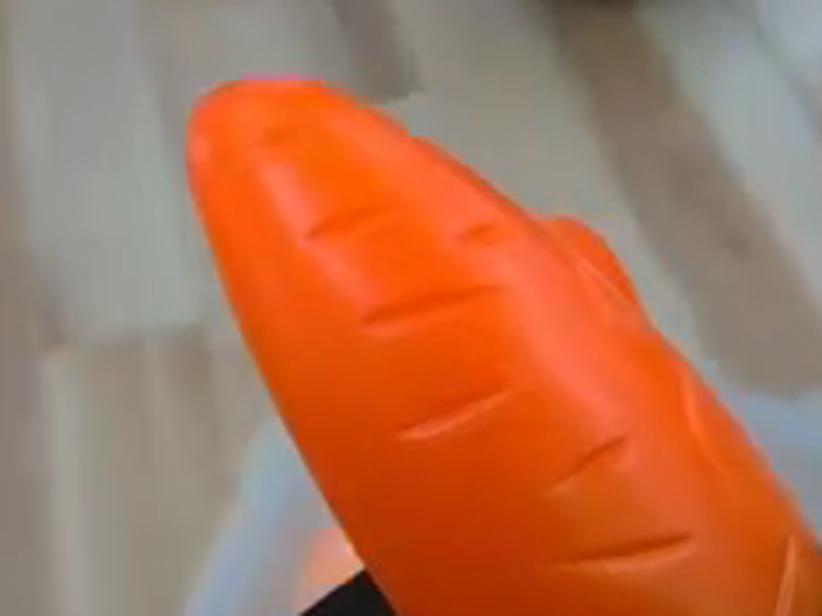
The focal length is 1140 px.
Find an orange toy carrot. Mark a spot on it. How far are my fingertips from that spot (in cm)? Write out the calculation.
Where the fingertips would meet: pixel (637, 585), depth ≈ 11.0 cm
Orange toy carrot: pixel (519, 502), depth ≈ 8.0 cm
Forward = object depth - fingertip depth = 8.0 - 11.0 = -3.0 cm
Right of the fingertips ≈ -1.1 cm
Down from the fingertips ≈ -1.1 cm
Total distance = sqrt(forward^2 + right^2 + down^2) = sqrt((-3.0)^2 + (-1.1)^2 + (-1.1)^2) = 3.4 cm
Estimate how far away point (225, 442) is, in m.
0.300
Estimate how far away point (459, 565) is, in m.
0.082
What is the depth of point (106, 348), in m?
0.316
